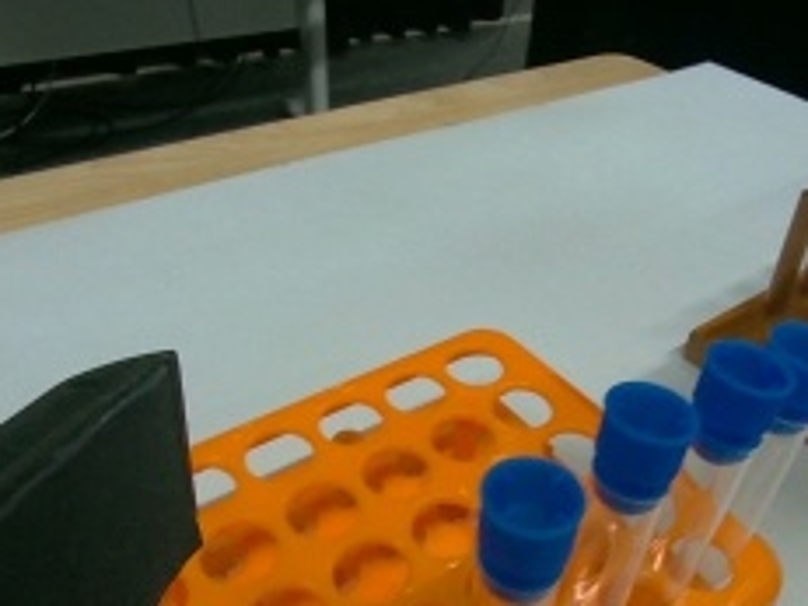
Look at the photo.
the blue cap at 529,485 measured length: 22mm
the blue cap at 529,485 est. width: 14mm
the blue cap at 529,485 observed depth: 116mm
